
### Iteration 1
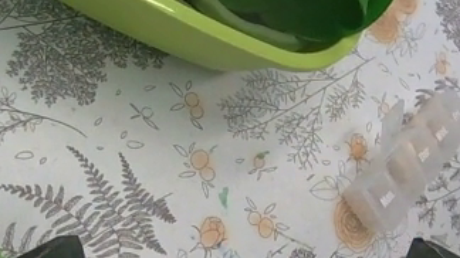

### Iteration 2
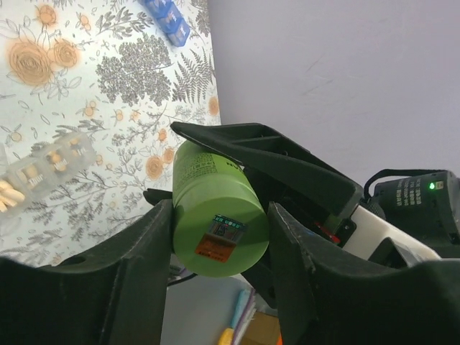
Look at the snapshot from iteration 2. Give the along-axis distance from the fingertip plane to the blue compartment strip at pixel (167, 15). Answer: 37.5 cm in the pointing direction.
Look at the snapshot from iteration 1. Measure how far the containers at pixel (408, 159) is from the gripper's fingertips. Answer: About 27.7 cm straight-line.
